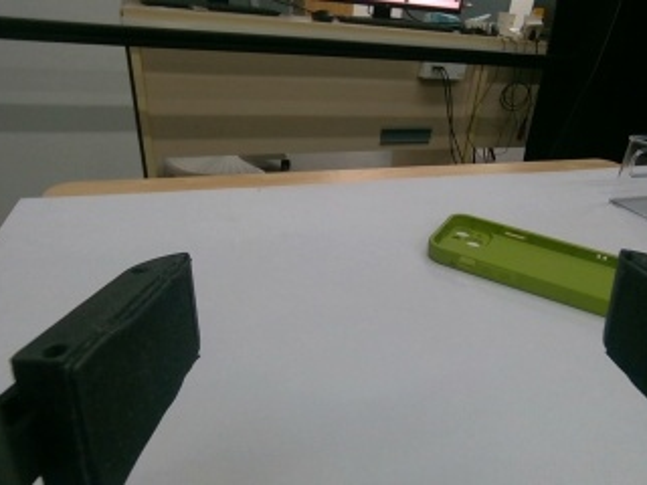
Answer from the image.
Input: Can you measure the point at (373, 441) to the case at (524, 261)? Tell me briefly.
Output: Around 0.21 metres, point to point.
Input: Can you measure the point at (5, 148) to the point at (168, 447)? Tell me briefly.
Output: Around 1.40 metres, point to point.
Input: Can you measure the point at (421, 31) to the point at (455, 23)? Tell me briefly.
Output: Around 0.28 metres, point to point.
